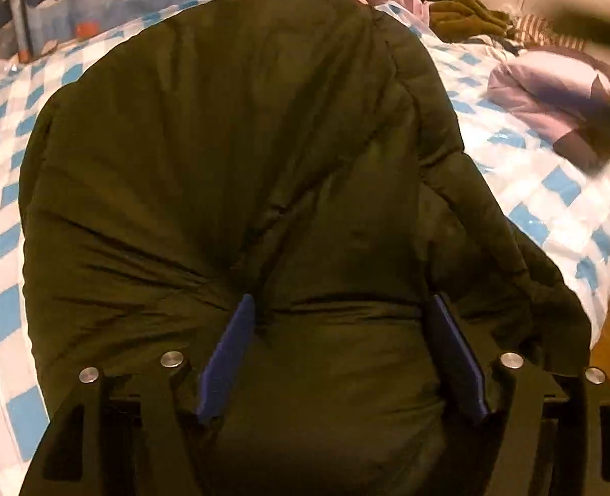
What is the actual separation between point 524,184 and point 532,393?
1.308 feet

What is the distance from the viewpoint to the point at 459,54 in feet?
2.359

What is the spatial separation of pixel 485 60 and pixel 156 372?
1.014m

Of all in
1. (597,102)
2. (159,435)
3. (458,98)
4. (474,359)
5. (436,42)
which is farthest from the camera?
(436,42)

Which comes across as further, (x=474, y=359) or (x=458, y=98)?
(x=458, y=98)

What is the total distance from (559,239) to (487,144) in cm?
19.3

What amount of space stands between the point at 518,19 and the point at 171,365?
166.8cm

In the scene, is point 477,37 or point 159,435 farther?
point 477,37

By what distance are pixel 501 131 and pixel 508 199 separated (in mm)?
183

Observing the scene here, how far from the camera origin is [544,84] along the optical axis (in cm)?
38.6

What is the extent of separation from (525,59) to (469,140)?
27.3cm

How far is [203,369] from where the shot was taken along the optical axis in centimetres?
7.6

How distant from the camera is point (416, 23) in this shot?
0.787 m

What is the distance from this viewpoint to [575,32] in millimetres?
705

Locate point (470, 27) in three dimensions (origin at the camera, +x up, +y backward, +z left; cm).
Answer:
(78.8, -79.8, -57.2)

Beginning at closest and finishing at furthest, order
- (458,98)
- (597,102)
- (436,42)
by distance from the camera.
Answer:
(597,102) → (458,98) → (436,42)

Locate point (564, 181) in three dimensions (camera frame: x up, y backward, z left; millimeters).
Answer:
(94, -349, -393)

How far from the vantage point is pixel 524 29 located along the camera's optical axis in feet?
2.933

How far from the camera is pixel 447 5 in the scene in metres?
0.812

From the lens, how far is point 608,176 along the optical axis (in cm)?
35.0

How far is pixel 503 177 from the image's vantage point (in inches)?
13.85

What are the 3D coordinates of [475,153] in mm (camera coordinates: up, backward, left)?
(133, -384, -240)

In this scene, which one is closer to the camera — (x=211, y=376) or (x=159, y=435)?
(x=159, y=435)
